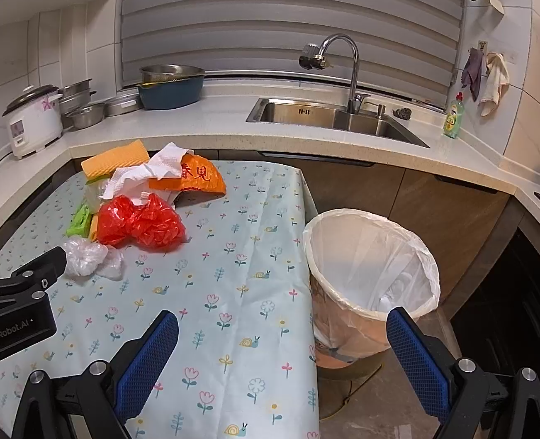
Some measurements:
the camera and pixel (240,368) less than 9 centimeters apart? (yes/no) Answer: No.
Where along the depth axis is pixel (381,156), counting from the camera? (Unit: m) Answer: Around 0.606 meters.
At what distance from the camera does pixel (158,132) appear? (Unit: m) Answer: Around 0.625 meters.
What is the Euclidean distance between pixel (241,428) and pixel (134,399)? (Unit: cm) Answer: Around 17.3 centimeters.
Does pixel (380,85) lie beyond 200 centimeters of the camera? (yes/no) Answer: No.
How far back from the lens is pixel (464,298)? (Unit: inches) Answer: Around 34.1 inches.
